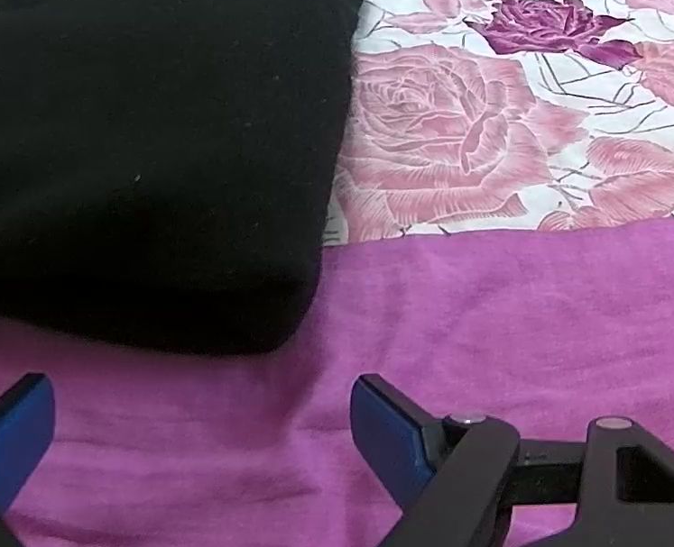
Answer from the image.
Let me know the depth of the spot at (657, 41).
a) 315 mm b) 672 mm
a) 315 mm
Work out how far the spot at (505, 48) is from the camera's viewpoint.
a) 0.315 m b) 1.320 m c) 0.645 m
a) 0.315 m
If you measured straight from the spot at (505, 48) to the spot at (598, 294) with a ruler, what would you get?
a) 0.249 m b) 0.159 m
b) 0.159 m
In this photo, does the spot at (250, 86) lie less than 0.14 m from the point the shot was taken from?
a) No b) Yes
a) No
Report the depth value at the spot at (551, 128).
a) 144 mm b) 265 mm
b) 265 mm
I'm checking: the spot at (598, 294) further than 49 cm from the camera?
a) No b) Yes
a) No
